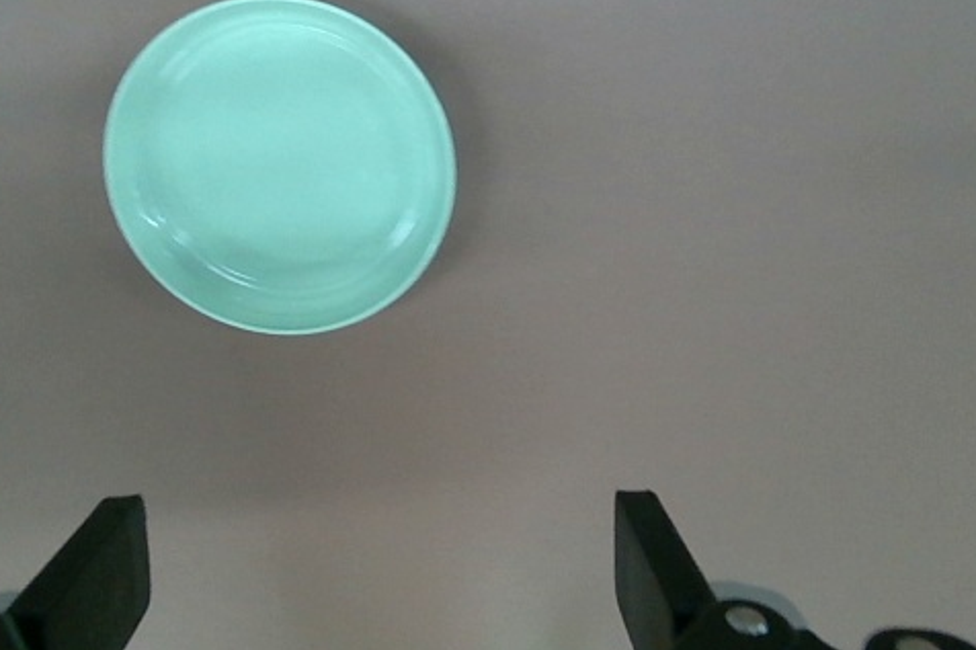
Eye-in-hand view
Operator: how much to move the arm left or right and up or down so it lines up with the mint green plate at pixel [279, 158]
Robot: Left by 7.7 cm, up by 5.9 cm.
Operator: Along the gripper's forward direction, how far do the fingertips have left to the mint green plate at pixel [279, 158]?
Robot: Approximately 31.6 cm.
